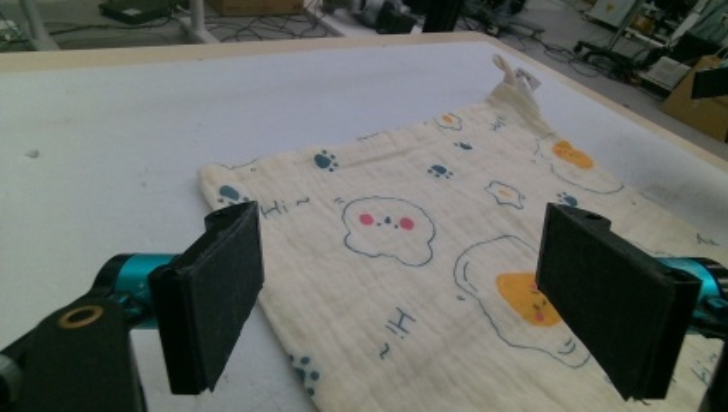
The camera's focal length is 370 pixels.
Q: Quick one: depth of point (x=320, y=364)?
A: About 146 mm.
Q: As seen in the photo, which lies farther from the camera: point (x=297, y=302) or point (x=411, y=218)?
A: Point (x=411, y=218) is farther.
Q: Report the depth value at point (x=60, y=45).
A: Approximately 1484 mm.
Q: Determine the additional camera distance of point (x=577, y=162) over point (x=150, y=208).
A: Point (x=577, y=162) is farther by 131 mm.
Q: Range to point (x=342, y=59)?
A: 366 mm from the camera.
